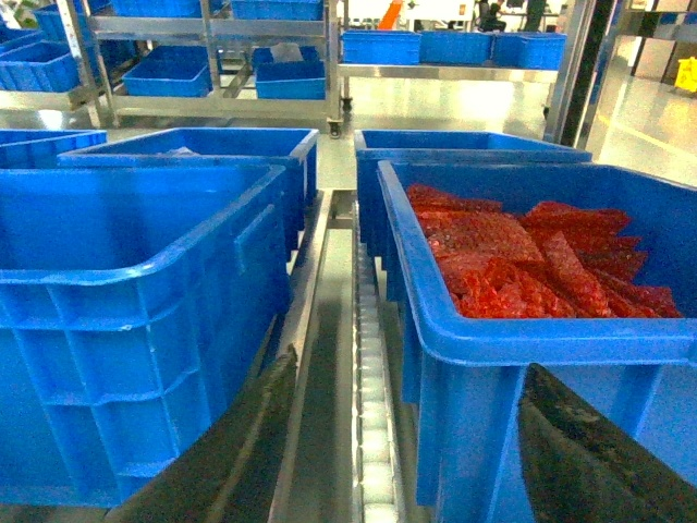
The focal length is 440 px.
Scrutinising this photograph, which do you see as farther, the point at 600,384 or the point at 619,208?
the point at 619,208

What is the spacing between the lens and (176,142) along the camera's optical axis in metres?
1.010

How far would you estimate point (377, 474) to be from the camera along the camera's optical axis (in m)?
0.332

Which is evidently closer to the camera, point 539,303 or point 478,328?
point 478,328

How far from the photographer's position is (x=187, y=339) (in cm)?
26.8

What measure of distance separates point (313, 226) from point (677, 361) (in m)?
0.696

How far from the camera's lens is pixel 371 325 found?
533 mm

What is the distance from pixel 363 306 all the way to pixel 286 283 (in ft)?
0.362

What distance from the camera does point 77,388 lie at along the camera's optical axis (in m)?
0.246

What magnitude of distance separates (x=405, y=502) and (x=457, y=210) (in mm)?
401

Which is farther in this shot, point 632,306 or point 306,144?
point 306,144

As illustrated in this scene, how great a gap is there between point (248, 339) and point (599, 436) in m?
0.365

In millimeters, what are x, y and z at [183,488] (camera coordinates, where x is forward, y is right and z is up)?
(64, -25, -32)

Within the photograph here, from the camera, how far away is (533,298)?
40.8cm

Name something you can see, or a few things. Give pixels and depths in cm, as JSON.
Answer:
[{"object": "box", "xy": [131, 305], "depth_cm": 22.5}, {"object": "roller strip", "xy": [375, 435], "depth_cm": 36.8}]

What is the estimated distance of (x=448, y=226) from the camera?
1.839ft

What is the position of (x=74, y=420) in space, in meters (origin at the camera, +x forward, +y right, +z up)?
(0.255, -0.166, -0.088)

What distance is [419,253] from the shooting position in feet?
0.905
